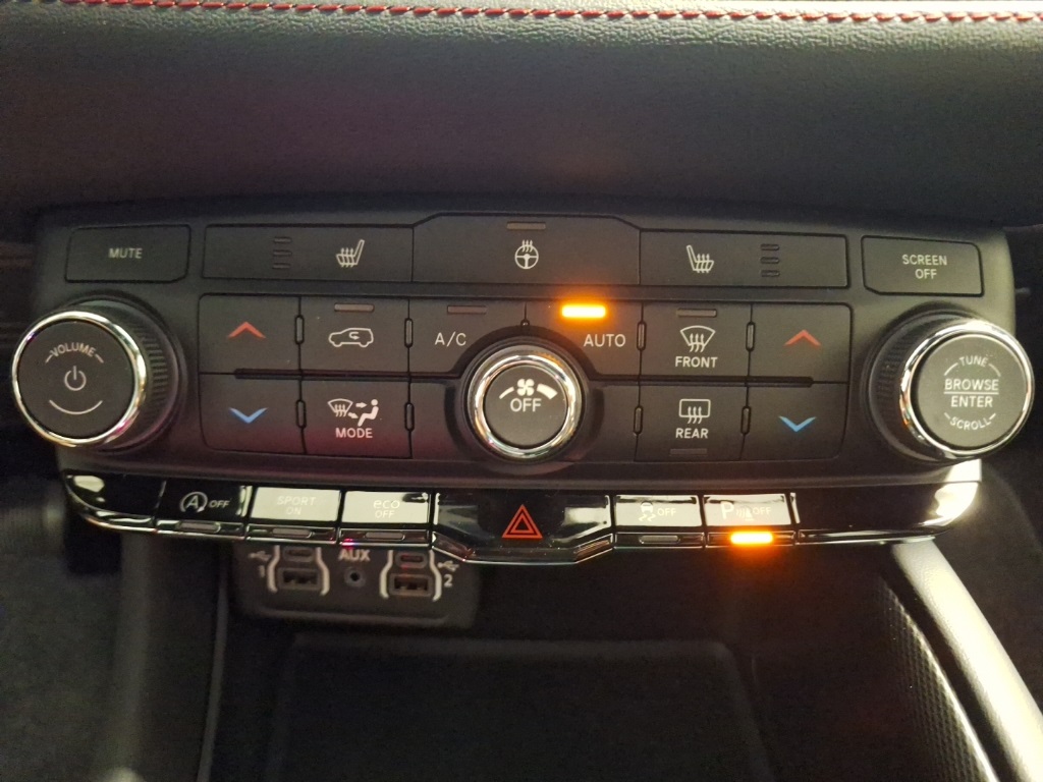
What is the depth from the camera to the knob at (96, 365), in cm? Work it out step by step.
Opposite edges: (11, 374), (180, 374)
True size across the view ≈ 5.1 cm
Size in pixels = 180 − 11 = 169 px
Focal length ≈ 690 px
Depth = focal length × true size / size in pixels = 690 × 5.1 / 169 = 20.8 cm
